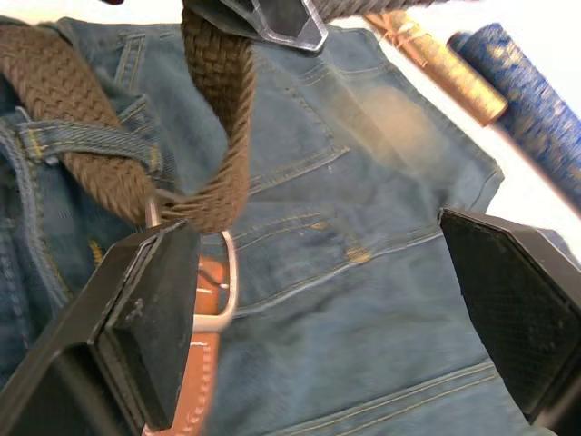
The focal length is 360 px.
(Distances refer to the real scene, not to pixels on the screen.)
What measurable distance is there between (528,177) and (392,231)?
34.1cm

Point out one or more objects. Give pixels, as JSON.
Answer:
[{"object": "buckle", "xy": [221, 282]}]

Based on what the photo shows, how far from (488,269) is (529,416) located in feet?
0.10

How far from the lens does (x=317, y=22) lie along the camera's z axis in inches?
4.49

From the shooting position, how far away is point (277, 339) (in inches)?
6.70

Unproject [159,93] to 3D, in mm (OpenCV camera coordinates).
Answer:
(-88, -79, 238)

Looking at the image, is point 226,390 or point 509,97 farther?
point 509,97

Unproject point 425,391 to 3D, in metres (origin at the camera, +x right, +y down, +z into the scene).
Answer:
(0.073, 0.098, 0.199)

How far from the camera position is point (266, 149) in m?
0.26

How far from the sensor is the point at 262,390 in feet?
0.51

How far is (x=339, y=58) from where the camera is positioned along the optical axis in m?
0.40

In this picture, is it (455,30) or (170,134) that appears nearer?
(170,134)

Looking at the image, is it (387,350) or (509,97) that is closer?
(387,350)

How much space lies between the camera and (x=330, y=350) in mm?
184

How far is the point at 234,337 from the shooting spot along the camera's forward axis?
16.0 centimetres

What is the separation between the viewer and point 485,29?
52.9 centimetres

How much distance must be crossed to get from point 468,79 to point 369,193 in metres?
0.37

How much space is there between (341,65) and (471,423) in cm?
34.2
